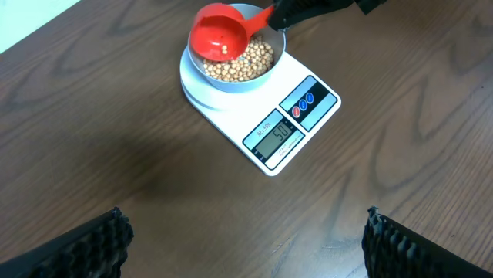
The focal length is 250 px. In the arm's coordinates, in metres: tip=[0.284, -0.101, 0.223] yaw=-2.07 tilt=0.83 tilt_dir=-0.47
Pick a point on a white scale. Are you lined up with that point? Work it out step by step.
White scale: pixel (252, 115)
Where the gripper would land if lowered vertically: (253, 233)
Gap right in the image ≈ -0.001 m
Gap up in the image ≈ 0.150 m
Image right, in the arm's axes = (cos(yaw), sin(yaw)) = (cos(-2.07), sin(-2.07)) = (-0.479, -0.878)
Image up, in the arm's axes = (-sin(yaw), cos(yaw)) = (0.878, -0.479)
Move = gap right * image right + gap up * image up = -0.001 * (-0.479, -0.878) + 0.150 * (0.878, -0.479) = (0.132, -0.071) m
Goal = tip + move = (0.284, -0.101) + (0.132, -0.071) = (0.416, -0.172) m
Distance to move = sqrt(0.132^2 + (-0.071)^2) = 0.150 m
Lined up (within 0.02 m)? 0.150 >= 0.02, so no
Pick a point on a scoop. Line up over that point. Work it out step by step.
Scoop: pixel (221, 28)
Where the gripper would land if lowered vertically: (253, 233)
Gap right in the image ≈ -0.034 m
Gap up in the image ≈ 0.214 m
Image right, in the arm's axes = (cos(yaw), sin(yaw)) = (cos(-2.07), sin(-2.07)) = (-0.479, -0.878)
Image up, in the arm's axes = (-sin(yaw), cos(yaw)) = (0.878, -0.479)
Move = gap right * image right + gap up * image up = -0.034 * (-0.479, -0.878) + 0.214 * (0.878, -0.479) = (0.204, -0.073) m
Goal = tip + move = (0.284, -0.101) + (0.204, -0.073) = (0.488, -0.174) m
Distance to move = sqrt(0.204^2 + (-0.073)^2) = 0.217 m
Lined up already (within 0.02 m)? 0.217 >= 0.02, so no
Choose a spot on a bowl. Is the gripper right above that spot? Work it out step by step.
Bowl: pixel (274, 37)
Where the gripper would land if lowered vertically: (253, 233)
Gap right in the image ≈ 0.030 m
Gap up in the image ≈ 0.243 m
Image right, in the arm's axes = (cos(yaw), sin(yaw)) = (cos(-2.07), sin(-2.07)) = (-0.479, -0.878)
Image up, in the arm's axes = (-sin(yaw), cos(yaw)) = (0.878, -0.479)
Move = gap right * image right + gap up * image up = 0.030 * (-0.479, -0.878) + 0.243 * (0.878, -0.479) = (0.199, -0.143) m
Goal = tip + move = (0.284, -0.101) + (0.199, -0.143) = (0.483, -0.244) m
Distance to move = sqrt(0.199^2 + (-0.143)^2) = 0.245 m
Lined up (within 0.02 m)? 0.245 >= 0.02, so no
